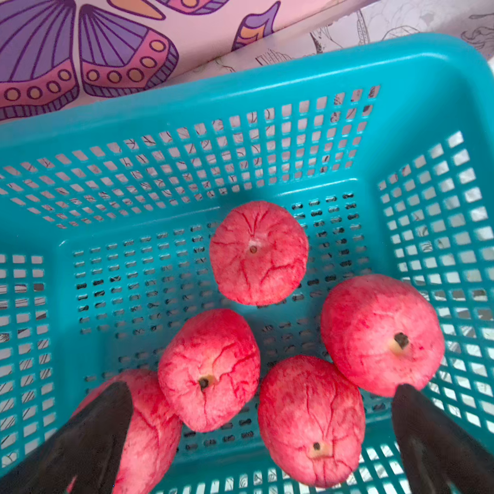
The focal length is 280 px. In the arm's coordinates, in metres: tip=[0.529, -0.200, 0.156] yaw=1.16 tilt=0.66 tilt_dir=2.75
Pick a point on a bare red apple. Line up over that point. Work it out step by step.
Bare red apple: pixel (310, 414)
Where the gripper would land: (266, 341)
Offset right in the picture ~ 0.025 m
Offset up in the picture ~ -0.030 m
Picture right, in the arm's axes = (cos(yaw), sin(yaw)) = (cos(1.16), sin(1.16)) = (0.399, 0.917)
Picture up, in the arm's axes = (-sin(yaw), cos(yaw)) = (-0.917, 0.399)
Move = offset right * picture right + offset up * picture up = 0.025 * (0.399, 0.917) + (-0.030) * (-0.917, 0.399) = (0.037, 0.011) m
Goal = tip + move = (0.529, -0.200) + (0.037, 0.011) = (0.566, -0.189) m
Distance to move = sqrt(0.037**2 + 0.011**2) = 0.039 m
Lined up to begin with (within 0.02 m)? 0.039 >= 0.02, so no
